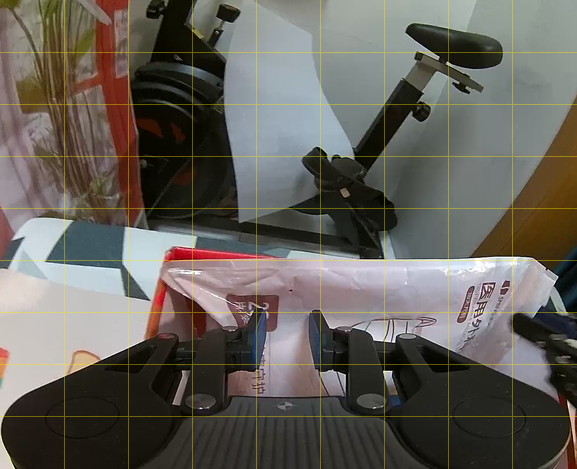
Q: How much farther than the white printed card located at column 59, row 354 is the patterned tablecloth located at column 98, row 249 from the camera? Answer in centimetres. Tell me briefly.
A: 9 cm.
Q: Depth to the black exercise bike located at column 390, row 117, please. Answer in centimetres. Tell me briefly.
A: That's 65 cm.
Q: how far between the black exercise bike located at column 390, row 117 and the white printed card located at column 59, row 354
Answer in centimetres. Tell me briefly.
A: approx 77 cm
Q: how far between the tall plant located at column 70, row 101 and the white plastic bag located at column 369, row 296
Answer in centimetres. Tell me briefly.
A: Somewhere around 48 cm.
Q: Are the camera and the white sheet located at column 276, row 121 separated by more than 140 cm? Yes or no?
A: no
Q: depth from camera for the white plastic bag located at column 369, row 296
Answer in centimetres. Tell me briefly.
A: Around 16 cm.
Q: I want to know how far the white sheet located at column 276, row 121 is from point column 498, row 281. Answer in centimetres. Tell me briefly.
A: My estimate is 58 cm.
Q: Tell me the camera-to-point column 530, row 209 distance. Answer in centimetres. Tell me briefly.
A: That's 45 cm.
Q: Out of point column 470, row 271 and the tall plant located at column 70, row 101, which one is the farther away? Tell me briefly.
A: Looks like the tall plant located at column 70, row 101.
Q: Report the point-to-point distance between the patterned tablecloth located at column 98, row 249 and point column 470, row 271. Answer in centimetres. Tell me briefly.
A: I'd say 36 cm.
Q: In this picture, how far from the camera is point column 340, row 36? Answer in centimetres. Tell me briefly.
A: It's about 72 cm away.
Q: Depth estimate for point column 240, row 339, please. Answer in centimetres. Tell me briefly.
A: Estimated at 10 cm.
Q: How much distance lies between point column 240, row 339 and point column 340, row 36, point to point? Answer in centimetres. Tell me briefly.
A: approx 91 cm
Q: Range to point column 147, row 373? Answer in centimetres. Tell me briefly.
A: It's about 6 cm away.
